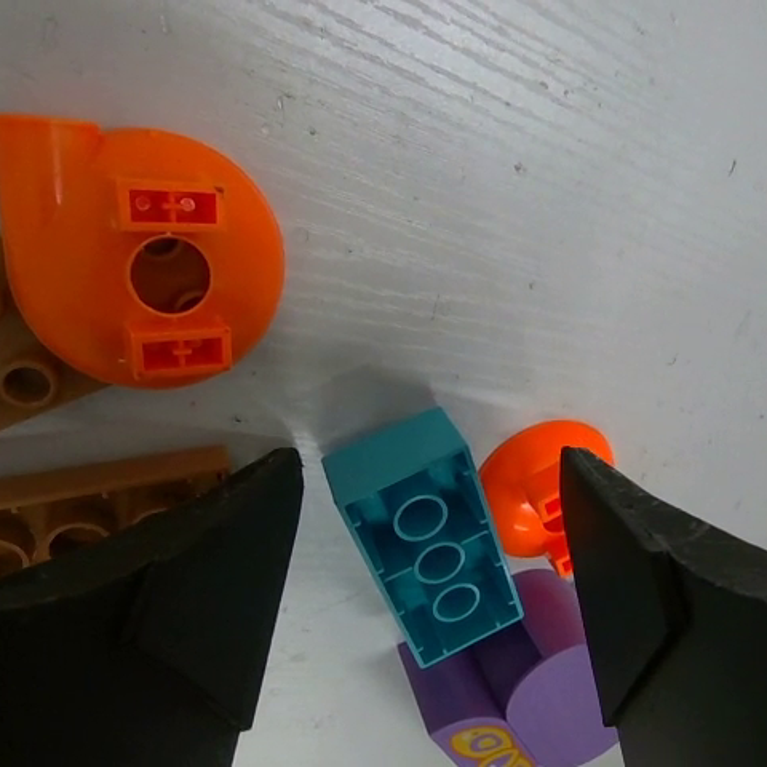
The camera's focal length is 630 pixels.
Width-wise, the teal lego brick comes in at 3.1 cm.
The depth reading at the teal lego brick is 14.2 cm.
